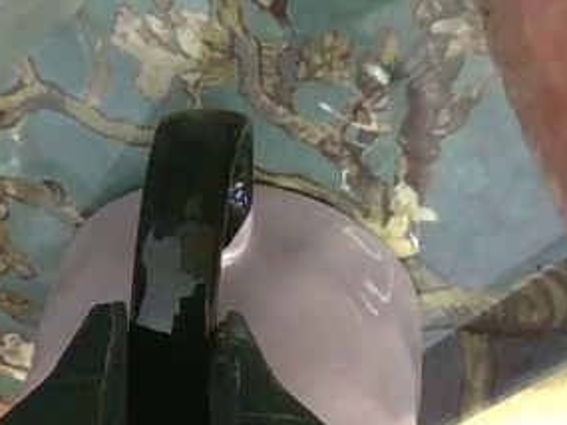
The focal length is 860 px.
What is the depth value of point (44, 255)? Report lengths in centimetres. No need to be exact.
Somewhere near 21 cm.
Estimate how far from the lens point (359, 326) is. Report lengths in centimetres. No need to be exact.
It's about 17 cm away.
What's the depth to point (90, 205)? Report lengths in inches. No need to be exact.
Estimated at 8 in.
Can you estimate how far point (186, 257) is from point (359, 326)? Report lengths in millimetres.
Somewhere around 58 mm.
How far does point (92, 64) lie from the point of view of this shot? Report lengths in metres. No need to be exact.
Roughly 0.17 m from the viewpoint.
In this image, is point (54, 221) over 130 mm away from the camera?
Yes
